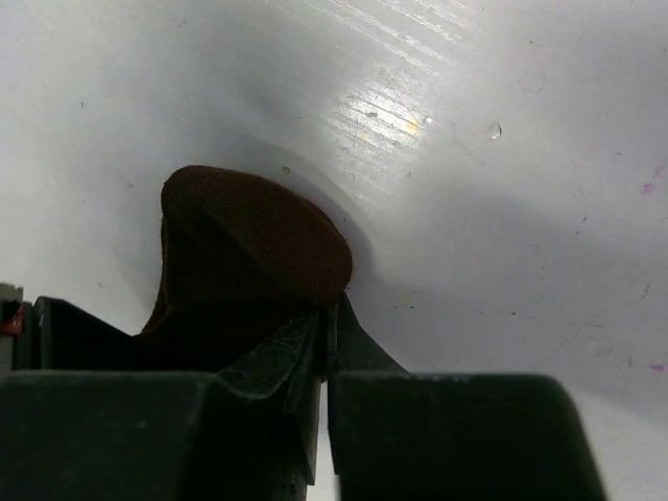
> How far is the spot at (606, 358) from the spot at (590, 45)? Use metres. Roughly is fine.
I get 0.09 m.
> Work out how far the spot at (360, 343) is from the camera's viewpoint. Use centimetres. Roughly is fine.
Around 9 cm.
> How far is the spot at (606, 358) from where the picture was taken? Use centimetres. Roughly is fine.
Its depth is about 12 cm.
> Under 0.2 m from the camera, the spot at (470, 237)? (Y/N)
Y.
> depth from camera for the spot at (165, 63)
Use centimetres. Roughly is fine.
Somewhere near 13 cm.
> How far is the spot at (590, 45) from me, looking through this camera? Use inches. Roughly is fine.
The depth is 3 in.
